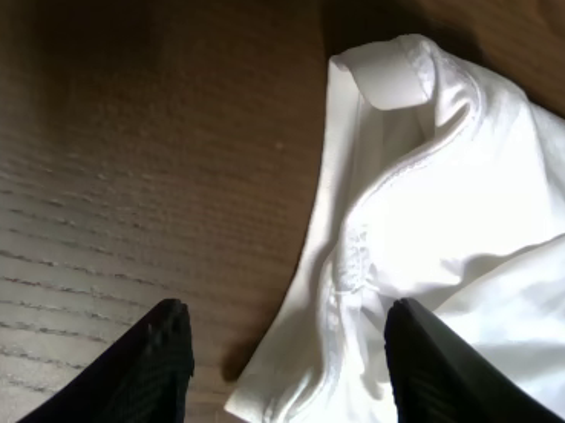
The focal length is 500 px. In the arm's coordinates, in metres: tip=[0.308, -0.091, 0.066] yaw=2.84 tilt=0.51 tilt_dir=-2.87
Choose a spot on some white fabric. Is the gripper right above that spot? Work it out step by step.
White fabric: pixel (492, 215)
Going straight down, the gripper lands at: (185, 210)
Offset right in the image ≈ 0.104 m
Offset up in the image ≈ -0.005 m
Image right, in the arm's axes = (cos(yaw), sin(yaw)) = (cos(2.84), sin(2.84)) = (-0.955, 0.297)
Image up, in the arm's axes = (-sin(yaw), cos(yaw)) = (-0.297, -0.955)
Move = offset right × image right + offset up × image up = 0.104 × (-0.955, 0.297) + (-0.005) × (-0.297, -0.955) = (-0.098, 0.036) m
Target = tip + move = (0.308, -0.091) + (-0.098, 0.036) = (0.210, -0.055) m
Distance to move = √((-0.098)² + 0.036²) = 0.104 m
Lined up (within 0.02 m)? 0.104 ≥ 0.02, so no
